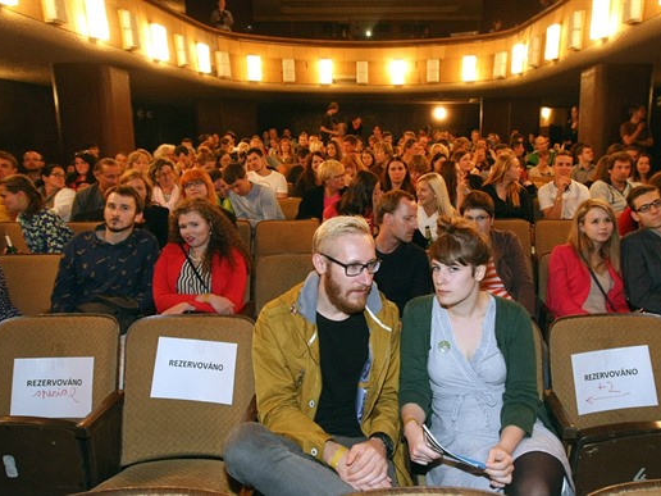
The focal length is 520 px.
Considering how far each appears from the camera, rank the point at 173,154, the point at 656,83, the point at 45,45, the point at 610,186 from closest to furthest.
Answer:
1. the point at 610,186
2. the point at 45,45
3. the point at 173,154
4. the point at 656,83

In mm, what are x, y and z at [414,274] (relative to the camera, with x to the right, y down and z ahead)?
(466, 149, 2863)

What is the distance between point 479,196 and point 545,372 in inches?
45.0

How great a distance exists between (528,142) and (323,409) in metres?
11.9

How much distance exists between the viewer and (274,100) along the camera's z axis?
597 inches

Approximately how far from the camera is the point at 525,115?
13571 mm

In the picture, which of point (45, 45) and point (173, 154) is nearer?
point (45, 45)

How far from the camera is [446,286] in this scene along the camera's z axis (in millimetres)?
1857

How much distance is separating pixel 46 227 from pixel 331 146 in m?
3.79

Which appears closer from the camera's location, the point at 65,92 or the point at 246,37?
the point at 65,92

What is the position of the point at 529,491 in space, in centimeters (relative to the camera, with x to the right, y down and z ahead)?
(60, 73, 154)

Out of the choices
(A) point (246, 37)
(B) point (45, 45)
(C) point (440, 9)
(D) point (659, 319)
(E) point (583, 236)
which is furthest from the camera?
(C) point (440, 9)

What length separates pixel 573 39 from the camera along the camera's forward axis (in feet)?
23.3

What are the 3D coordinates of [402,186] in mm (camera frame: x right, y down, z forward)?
(698, -591, 4967)

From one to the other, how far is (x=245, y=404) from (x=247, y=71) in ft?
35.7

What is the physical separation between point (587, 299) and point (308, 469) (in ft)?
6.37

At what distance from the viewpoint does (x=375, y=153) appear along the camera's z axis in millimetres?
9081

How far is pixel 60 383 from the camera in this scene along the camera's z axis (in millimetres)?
2170

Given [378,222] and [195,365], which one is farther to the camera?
[378,222]

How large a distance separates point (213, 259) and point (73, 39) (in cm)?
461

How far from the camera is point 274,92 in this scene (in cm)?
1305

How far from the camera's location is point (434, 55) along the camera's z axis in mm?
11949

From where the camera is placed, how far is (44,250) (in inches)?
148
